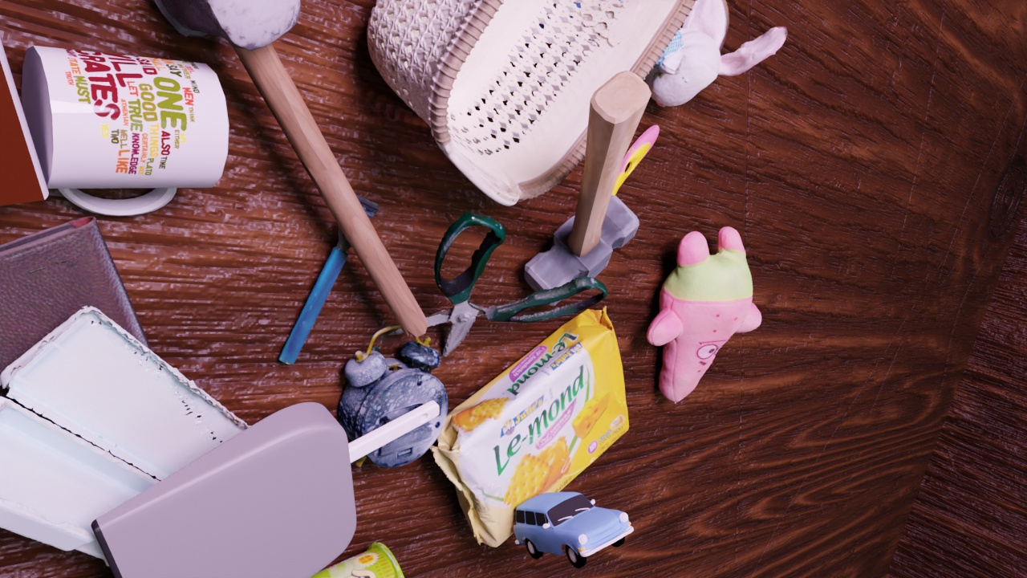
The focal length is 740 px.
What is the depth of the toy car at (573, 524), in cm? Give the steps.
Opposite edges: (515, 508), (629, 534)
Physical size: about 11.0 cm
Size in the image = sqrt((629 - 515)^2 + (534 - 508)^2) = 117 px
Depth = focal length * physical size / size in the image = 740 * 11.0 / 117 = 69.6 cm
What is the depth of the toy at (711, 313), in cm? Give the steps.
Opposite edges: (687, 233), (685, 397)
Physical size: about 20.1 cm
Size in the image = sqrt((687 - 685)^2 + (397 - 233)^2) = 164 px
Depth = focal length * physical size / size in the image = 740 * 20.1 / 164 = 90.7 cm
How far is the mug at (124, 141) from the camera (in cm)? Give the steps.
Opposite edges: (27, 124), (228, 124)
Physical size: about 11.8 cm
Size in the image = 228 - 27 = 201 px
Depth = focal length * physical size / size in the image = 740 * 11.8 / 201 = 43.4 cm
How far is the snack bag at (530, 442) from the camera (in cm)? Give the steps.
Opposite edges: (456, 491), (621, 362)
Physical size: about 22.0 cm
Size in the image = sqrt((621 - 456)^2 + (491 - 362)^2) = 209 px
Depth = focal length * physical size / size in the image = 740 * 22.0 / 209 = 77.9 cm
